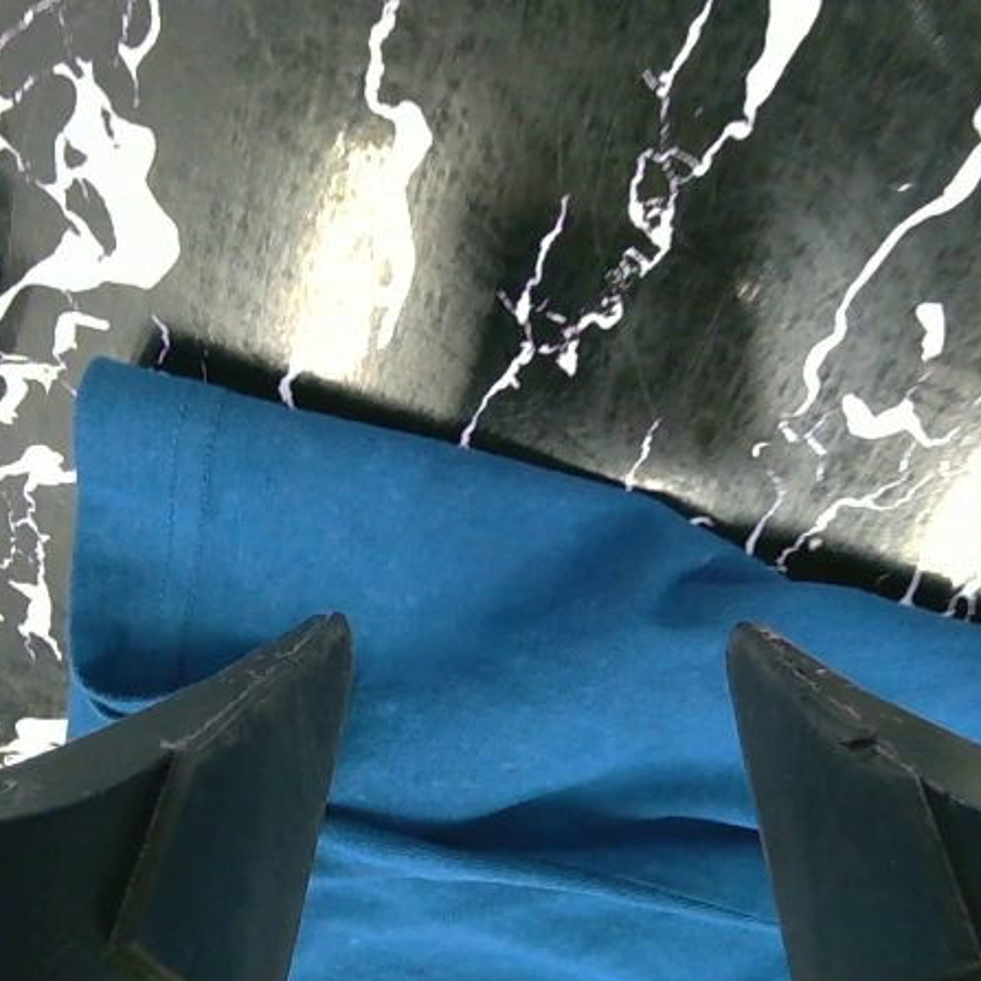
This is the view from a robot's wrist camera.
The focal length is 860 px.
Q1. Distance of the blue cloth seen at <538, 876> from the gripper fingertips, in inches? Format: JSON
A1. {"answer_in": 3.1}

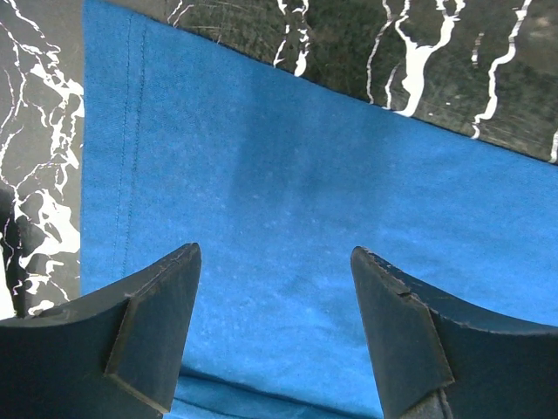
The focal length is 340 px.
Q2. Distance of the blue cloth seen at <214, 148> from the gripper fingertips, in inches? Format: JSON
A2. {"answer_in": 2.5}

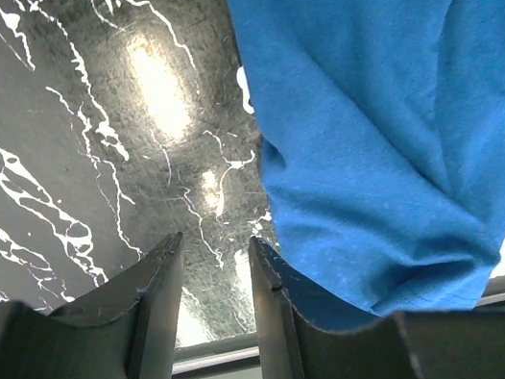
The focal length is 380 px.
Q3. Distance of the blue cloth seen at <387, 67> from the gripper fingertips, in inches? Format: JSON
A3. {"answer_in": 4.6}

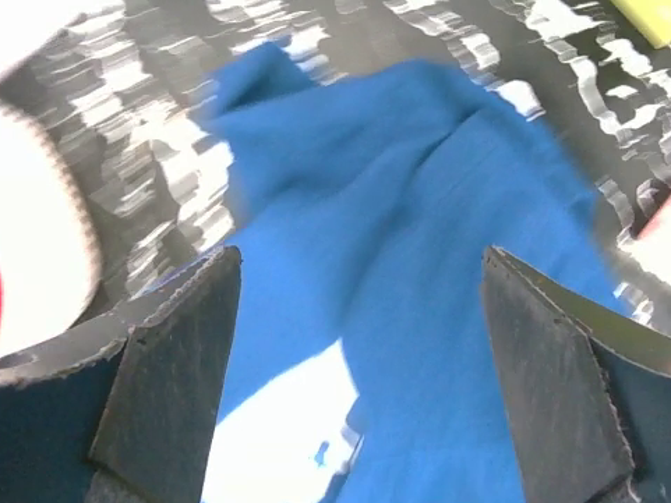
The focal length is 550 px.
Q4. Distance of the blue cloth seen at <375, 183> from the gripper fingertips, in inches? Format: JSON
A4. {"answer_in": 8.3}

